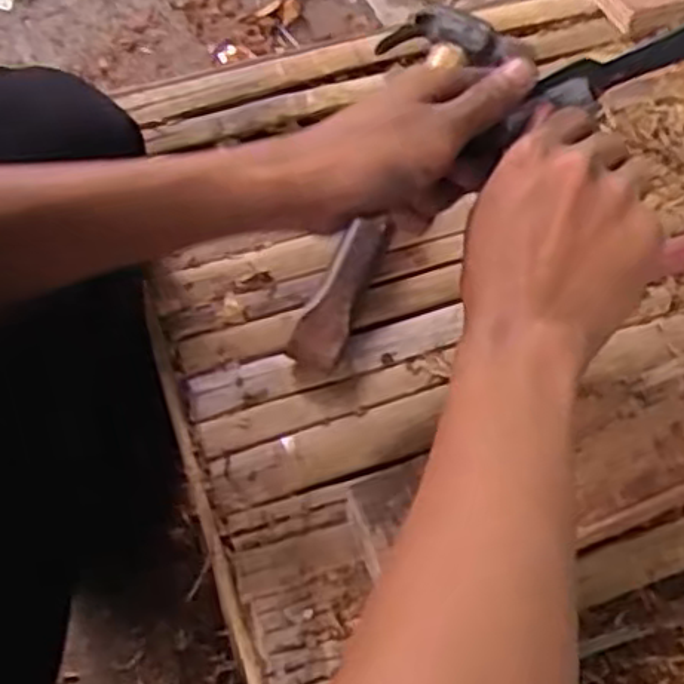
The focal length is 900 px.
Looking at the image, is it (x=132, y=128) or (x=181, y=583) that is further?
(x=181, y=583)

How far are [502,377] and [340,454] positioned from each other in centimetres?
15.7

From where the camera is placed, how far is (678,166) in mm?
546

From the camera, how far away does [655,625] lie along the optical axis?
655 millimetres

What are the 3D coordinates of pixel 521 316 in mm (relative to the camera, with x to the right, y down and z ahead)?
(70, -10, 354)

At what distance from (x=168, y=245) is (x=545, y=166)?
0.17 meters

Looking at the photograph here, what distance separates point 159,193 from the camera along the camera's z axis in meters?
0.38

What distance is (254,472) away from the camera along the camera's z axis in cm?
46.6

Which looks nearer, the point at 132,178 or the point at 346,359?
the point at 132,178

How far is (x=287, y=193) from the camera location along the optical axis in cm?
38.0

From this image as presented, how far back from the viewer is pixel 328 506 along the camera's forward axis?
1.497ft

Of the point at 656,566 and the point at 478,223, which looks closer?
the point at 478,223

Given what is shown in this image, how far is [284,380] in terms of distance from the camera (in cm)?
48.9

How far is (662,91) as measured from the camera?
0.57 metres

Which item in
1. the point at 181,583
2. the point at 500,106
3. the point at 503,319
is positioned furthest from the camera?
the point at 181,583

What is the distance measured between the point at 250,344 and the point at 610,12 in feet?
1.08

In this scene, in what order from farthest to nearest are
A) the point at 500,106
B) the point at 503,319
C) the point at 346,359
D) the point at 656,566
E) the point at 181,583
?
the point at 181,583 > the point at 346,359 > the point at 656,566 > the point at 500,106 > the point at 503,319

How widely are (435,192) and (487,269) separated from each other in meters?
0.05

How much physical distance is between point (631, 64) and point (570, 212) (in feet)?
0.35

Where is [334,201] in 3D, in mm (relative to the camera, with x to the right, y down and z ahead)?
(-3, -61, 383)

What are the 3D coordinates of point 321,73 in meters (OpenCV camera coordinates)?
(-0.013, -0.174, 0.570)

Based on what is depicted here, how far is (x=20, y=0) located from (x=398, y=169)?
36.67 inches

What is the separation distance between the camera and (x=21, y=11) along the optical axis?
1099mm
